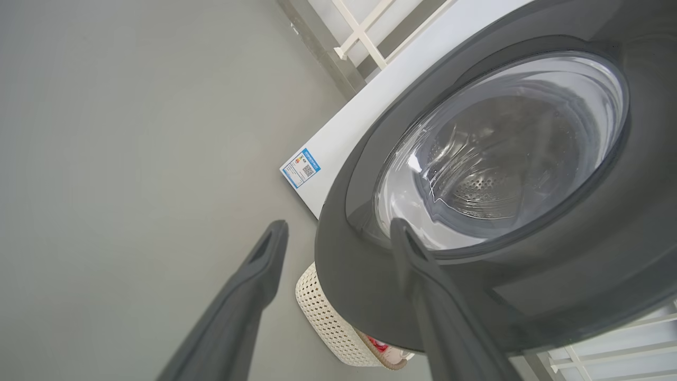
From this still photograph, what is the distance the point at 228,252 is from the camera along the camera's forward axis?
1.834 feet

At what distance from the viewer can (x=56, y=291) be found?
0.36 m

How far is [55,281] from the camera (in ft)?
1.21

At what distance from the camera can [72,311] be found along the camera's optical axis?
364mm

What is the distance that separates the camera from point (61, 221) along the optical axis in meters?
0.41

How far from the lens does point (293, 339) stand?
58.4cm

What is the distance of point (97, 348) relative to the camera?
1.188ft

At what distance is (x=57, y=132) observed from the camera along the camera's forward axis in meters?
0.46

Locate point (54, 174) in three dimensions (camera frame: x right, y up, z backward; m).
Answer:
(-0.514, 0.047, -0.435)

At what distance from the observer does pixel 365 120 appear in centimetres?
59.1

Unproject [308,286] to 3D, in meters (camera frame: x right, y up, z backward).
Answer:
(-0.070, -0.185, -0.559)
